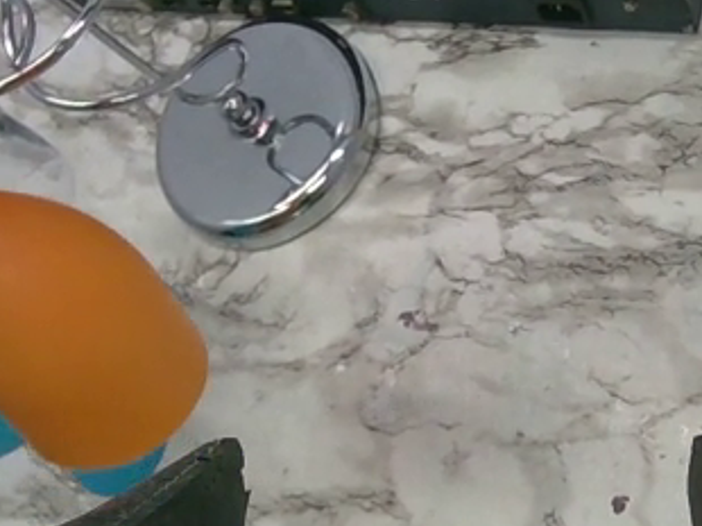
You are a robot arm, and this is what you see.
Measured from the camera, the spot at pixel column 666, row 508 is 15.2 in away.
The spot at pixel column 587, row 78 has a depth from the camera of 18.9 in.
The spot at pixel column 526, row 386 appears at a camera distance of 17.3 in.
From the lens, the spot at pixel column 195, row 30 is about 24.8 in away.
The distance between the lens and the spot at pixel column 472, row 182 is 19.4 in.
The range from the camera to the spot at pixel column 372, row 82 is 21.2 in.
The range from the camera to the spot at pixel column 118, row 116 is 25.1 in.
